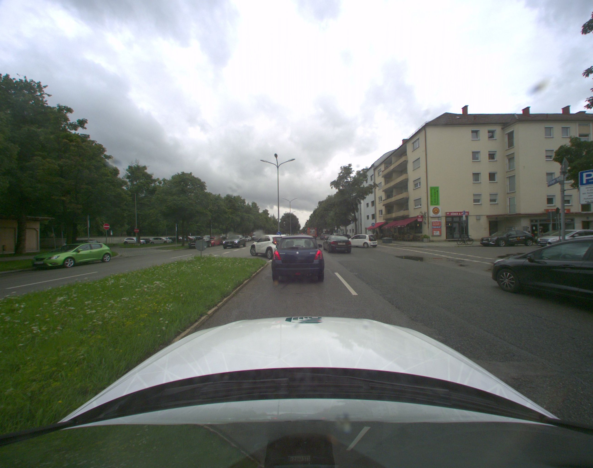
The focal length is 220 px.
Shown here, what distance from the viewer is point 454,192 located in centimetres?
2820

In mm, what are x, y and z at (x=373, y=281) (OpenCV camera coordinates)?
(2271, 1507, 6869)

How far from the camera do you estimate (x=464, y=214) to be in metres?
22.8

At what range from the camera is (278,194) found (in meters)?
26.6

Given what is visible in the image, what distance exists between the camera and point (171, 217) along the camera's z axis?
103ft

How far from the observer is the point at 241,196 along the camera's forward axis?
57925 millimetres

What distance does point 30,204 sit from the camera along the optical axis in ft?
68.3

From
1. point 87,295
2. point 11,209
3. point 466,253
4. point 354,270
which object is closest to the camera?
point 87,295

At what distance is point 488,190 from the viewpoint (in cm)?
2827

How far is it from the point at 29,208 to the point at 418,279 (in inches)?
1225

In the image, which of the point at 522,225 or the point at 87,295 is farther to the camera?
the point at 522,225

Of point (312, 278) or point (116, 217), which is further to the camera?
point (116, 217)

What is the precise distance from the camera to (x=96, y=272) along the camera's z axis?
405 inches

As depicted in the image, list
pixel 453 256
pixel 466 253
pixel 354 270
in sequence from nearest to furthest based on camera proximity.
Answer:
pixel 354 270
pixel 453 256
pixel 466 253

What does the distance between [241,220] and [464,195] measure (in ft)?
150

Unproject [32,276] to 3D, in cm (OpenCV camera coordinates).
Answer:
(-1227, 199, 1015)

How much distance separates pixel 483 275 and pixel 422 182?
25014 mm

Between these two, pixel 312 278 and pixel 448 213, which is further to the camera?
pixel 448 213

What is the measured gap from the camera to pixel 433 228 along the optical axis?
28005mm

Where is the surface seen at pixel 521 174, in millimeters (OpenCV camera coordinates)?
(26361, -6922, 26523)

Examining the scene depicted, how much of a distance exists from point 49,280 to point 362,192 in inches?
1257

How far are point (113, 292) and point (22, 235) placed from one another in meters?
26.3

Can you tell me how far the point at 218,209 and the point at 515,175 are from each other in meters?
43.9
